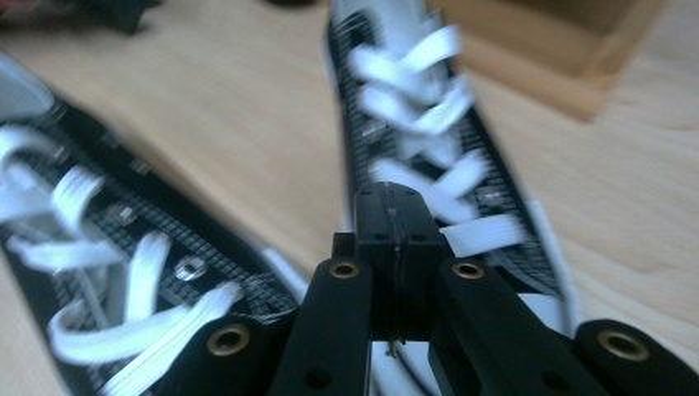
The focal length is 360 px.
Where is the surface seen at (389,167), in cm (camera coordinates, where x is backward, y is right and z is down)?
(-14.0, 1.6, -1.2)

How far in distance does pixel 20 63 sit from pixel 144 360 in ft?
0.986

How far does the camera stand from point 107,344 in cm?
10.4

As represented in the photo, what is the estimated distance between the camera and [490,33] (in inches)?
10.05

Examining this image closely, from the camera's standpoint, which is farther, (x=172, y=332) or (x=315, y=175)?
(x=315, y=175)

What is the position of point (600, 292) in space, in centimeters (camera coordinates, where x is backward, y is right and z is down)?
(-16.4, 11.7, 4.4)

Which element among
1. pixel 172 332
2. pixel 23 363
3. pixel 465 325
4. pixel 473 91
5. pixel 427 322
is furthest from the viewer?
pixel 473 91

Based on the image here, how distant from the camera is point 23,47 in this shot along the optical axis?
0.287m

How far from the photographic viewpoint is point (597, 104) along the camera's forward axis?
208 millimetres

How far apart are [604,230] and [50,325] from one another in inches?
9.14

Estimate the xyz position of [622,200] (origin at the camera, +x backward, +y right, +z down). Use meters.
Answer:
(-0.188, 0.144, 0.002)

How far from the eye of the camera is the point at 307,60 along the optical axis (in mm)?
258

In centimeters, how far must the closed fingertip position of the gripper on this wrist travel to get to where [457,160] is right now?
4.9

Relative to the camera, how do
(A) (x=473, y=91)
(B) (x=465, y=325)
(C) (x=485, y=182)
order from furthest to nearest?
(A) (x=473, y=91)
(C) (x=485, y=182)
(B) (x=465, y=325)

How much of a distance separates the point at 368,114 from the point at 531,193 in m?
0.106

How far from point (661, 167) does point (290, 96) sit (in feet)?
0.729

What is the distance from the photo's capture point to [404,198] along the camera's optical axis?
9.8cm

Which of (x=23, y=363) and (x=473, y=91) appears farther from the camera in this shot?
(x=473, y=91)

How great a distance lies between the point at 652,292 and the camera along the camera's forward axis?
6.44 inches

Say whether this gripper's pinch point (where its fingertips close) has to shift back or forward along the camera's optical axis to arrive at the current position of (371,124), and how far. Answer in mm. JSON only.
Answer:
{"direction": "forward", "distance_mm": 34}

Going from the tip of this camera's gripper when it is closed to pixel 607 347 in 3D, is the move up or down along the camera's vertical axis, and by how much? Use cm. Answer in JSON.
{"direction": "down", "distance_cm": 1.7}

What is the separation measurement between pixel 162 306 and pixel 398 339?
0.253 ft

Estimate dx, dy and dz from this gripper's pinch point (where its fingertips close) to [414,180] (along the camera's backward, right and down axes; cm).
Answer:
(-2.5, 1.6, -1.3)

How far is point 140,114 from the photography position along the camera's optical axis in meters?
0.241

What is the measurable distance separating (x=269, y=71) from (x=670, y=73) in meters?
0.266

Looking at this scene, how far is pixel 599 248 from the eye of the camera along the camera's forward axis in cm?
17.5

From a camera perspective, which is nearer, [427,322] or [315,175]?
[427,322]
